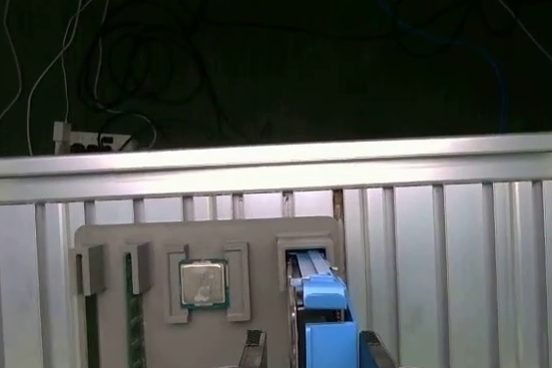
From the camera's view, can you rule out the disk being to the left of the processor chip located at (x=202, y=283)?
Yes.
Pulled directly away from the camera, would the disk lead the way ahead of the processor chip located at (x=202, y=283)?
No.
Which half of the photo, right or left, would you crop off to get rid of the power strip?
Left.
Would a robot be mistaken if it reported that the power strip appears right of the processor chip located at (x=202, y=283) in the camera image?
Yes.
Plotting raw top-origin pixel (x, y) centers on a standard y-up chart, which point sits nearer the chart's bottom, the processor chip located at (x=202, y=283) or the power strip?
The power strip.
